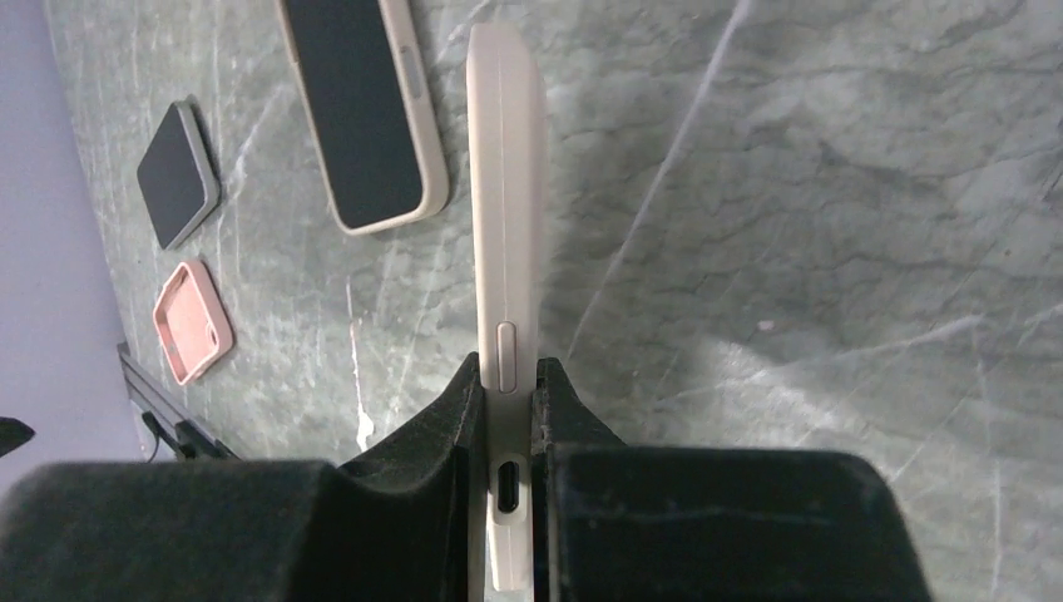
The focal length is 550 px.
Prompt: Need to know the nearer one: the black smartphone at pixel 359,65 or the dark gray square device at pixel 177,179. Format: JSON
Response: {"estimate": "black smartphone"}

